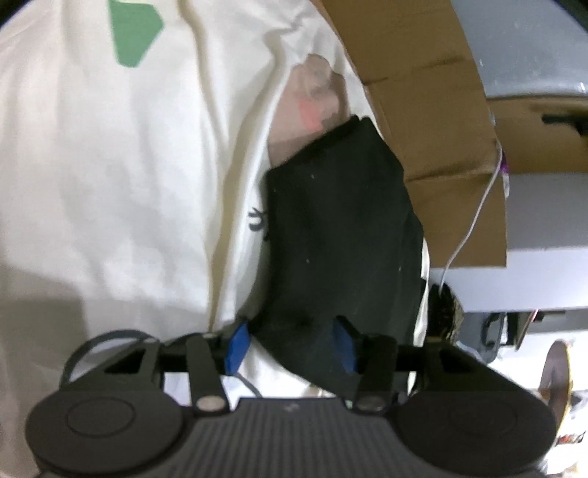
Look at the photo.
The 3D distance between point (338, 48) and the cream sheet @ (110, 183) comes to 331mm.
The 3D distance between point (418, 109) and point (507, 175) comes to 250mm.
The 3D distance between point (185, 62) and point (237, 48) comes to 49mm.
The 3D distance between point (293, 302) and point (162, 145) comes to 109mm.
